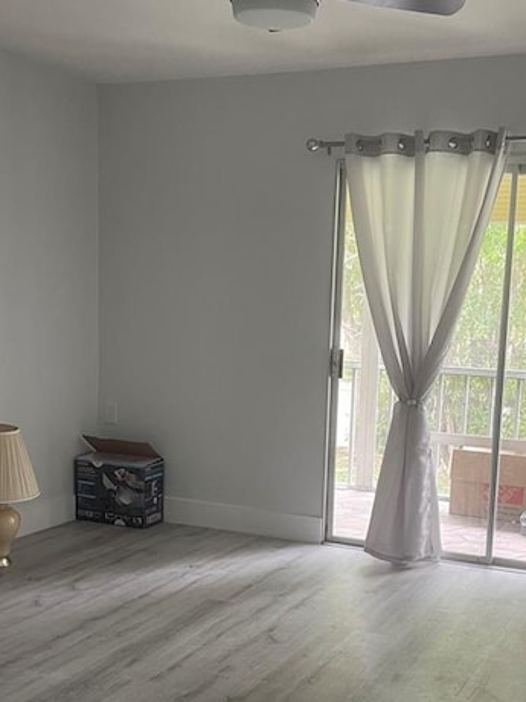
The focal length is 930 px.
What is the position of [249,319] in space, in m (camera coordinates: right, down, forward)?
(-0.08, -0.17, 5.28)

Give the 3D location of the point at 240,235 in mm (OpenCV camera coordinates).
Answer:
(-125, -631, 5275)

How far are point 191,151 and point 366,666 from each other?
311 cm

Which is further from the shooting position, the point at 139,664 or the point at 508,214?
the point at 508,214

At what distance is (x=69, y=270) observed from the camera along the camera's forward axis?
543 cm

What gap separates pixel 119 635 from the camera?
370cm

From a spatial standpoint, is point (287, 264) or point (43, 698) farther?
point (287, 264)

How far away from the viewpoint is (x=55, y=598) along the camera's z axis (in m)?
4.11

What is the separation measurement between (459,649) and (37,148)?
3.36 meters

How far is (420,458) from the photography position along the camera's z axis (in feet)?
15.5

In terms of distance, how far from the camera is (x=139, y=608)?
159 inches

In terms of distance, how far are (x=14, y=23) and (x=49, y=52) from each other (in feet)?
1.73

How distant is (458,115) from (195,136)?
1474 millimetres

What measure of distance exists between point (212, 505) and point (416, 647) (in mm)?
2036

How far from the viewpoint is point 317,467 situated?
514 cm

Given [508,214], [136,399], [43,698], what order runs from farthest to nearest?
[136,399] > [508,214] > [43,698]

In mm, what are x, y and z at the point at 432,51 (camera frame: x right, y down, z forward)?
(806, -1412, 4583)

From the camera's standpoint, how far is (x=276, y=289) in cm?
519

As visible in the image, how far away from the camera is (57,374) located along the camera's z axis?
5370 millimetres

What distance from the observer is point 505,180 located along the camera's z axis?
15.4 feet

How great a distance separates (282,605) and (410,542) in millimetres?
905

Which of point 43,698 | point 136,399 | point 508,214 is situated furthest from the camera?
point 136,399

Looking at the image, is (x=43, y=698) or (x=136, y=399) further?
(x=136, y=399)
